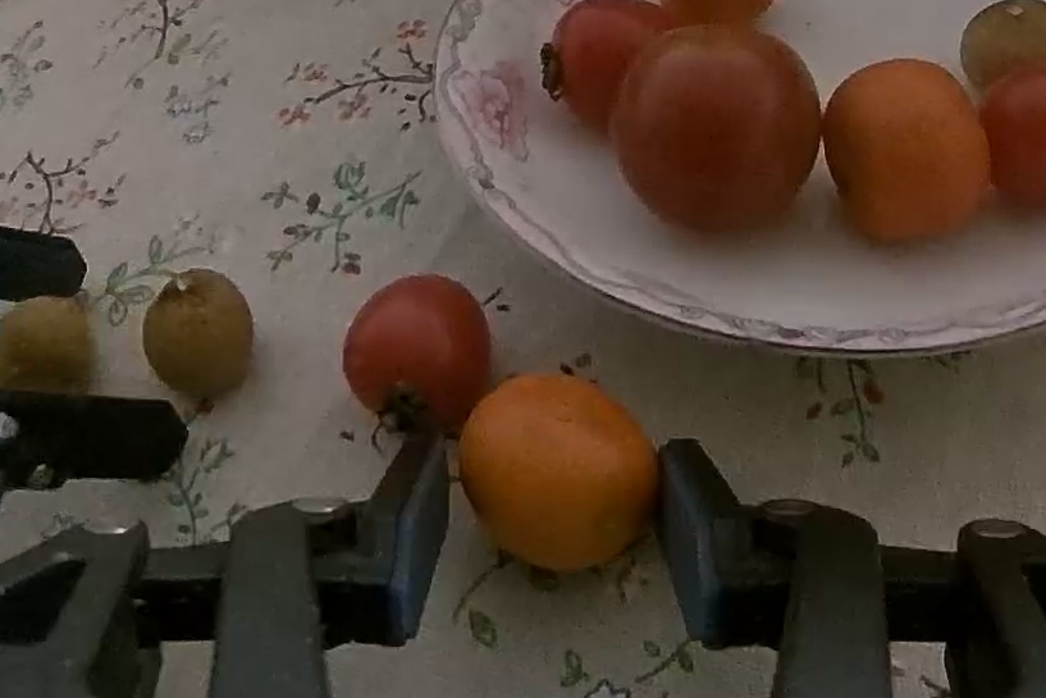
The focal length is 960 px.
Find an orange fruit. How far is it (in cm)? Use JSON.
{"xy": [558, 469], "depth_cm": 13.2}
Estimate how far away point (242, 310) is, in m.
0.20
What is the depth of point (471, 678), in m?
0.15
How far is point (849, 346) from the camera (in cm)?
14.2
